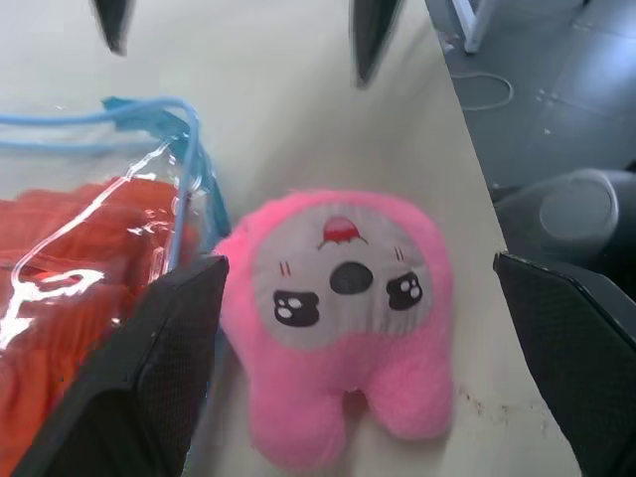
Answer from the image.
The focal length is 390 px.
### The spot at (x=371, y=328) or the spot at (x=79, y=269), which one's closer?
the spot at (x=371, y=328)

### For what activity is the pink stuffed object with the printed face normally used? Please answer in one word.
Play

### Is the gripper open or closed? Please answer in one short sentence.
The gripper is open.

### Depth of the spot at (x=274, y=177) from the viewer? Use centimetres. Roughly is fine.
22 centimetres

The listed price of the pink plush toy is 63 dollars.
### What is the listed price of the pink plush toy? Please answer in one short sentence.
The listed price of the pink plush toy is 63 dollars.

### Tell me which of the spot at (x=329, y=141) and the spot at (x=603, y=202) is more distant from the lens.
the spot at (x=603, y=202)

### What depth would a depth sensor at the camera report for the plush at (x=343, y=318)? Use centimetres. Roughly is fine.
13 centimetres

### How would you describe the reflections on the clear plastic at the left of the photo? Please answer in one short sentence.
The clear plastic shows bright, glossy white reflections.

